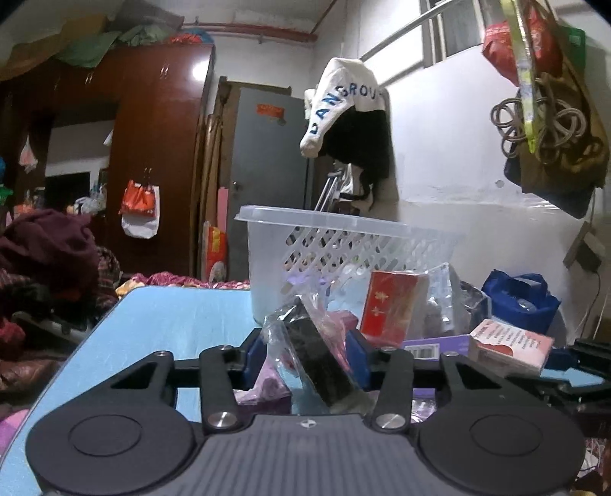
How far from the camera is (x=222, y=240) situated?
99.86 inches

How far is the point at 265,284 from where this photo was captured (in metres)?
0.305

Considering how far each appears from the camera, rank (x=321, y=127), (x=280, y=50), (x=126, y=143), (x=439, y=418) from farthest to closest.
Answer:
(x=280, y=50) > (x=126, y=143) > (x=321, y=127) > (x=439, y=418)

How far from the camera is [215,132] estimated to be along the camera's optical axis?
2.456 m

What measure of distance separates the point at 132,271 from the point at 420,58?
2.570 metres

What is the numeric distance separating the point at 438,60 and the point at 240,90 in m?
2.035

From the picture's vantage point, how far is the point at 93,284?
2.373 ft

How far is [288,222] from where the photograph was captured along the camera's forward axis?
274 millimetres

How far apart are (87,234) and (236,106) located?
2208 mm

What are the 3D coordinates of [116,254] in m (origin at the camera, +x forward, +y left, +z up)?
(2.055, 1.628, 0.144)

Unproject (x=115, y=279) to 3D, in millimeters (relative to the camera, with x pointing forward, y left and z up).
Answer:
(900, 716, -32)

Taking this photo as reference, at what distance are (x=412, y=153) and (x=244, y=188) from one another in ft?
5.843

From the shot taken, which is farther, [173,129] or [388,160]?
[173,129]

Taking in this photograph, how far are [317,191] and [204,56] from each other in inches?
67.58

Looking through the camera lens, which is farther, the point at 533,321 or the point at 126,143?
the point at 126,143

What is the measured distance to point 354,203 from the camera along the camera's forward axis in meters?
1.564

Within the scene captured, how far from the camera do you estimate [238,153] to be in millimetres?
2483

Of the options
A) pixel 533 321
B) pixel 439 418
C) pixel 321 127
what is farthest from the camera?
pixel 321 127

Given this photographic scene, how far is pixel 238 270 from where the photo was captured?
273.3 cm

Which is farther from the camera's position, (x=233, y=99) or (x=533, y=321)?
(x=233, y=99)

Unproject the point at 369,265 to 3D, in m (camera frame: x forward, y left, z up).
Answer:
(0.314, -0.072, 0.007)

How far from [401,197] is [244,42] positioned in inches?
105.50

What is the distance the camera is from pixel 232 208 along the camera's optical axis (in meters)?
2.604
